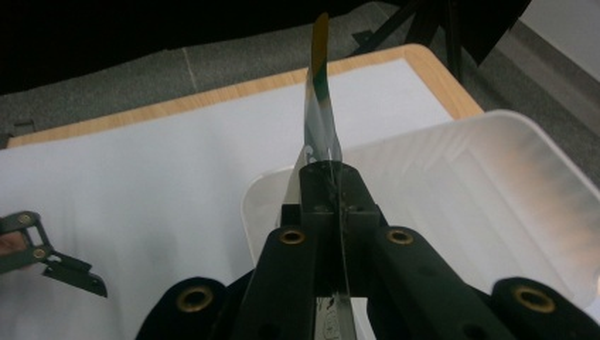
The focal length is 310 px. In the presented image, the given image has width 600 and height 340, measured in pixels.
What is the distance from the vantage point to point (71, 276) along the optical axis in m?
0.193

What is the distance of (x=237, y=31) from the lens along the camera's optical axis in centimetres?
127.7

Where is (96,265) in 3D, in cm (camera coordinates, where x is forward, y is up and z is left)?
(25.8, -8.1, 17.1)

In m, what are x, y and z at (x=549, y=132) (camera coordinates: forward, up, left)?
(1.193, 0.145, -0.979)

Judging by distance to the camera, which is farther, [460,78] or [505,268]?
[460,78]

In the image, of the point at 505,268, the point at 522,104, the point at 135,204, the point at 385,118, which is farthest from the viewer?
the point at 522,104

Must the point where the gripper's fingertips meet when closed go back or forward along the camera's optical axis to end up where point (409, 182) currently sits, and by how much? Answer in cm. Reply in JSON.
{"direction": "forward", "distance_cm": 15.1}

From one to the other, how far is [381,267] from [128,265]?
0.260 m

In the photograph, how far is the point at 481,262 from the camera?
232 mm

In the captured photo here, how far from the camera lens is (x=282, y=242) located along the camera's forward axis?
7.0 centimetres

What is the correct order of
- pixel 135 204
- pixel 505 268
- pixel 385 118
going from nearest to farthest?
pixel 505 268
pixel 135 204
pixel 385 118

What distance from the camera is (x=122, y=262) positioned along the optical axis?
0.260m

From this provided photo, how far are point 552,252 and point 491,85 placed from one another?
52.05 inches

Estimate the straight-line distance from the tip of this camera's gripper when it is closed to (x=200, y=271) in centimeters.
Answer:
19.0

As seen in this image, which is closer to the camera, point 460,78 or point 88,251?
point 88,251

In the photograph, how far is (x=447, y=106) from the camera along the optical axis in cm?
38.4

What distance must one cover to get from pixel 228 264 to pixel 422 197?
0.574ft

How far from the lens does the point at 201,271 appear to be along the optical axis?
259 millimetres

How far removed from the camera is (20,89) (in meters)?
1.121

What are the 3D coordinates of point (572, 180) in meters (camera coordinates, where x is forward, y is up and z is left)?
(0.217, -0.008, -0.194)

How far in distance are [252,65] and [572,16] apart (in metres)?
1.312

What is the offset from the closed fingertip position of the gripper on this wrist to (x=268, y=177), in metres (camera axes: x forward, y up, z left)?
(0.089, 0.001, 0.029)

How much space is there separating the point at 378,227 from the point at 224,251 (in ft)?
0.707

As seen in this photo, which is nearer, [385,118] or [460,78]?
[385,118]

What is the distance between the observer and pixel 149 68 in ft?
3.994

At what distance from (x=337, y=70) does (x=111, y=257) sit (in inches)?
12.90

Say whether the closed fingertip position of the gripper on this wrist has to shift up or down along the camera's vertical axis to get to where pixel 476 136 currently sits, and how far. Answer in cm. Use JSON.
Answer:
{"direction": "up", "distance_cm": 3.4}
